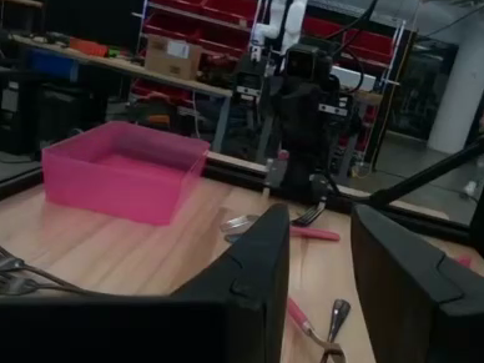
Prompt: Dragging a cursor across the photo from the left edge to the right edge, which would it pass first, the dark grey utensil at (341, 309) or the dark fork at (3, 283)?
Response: the dark fork

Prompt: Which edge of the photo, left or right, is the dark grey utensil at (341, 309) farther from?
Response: left

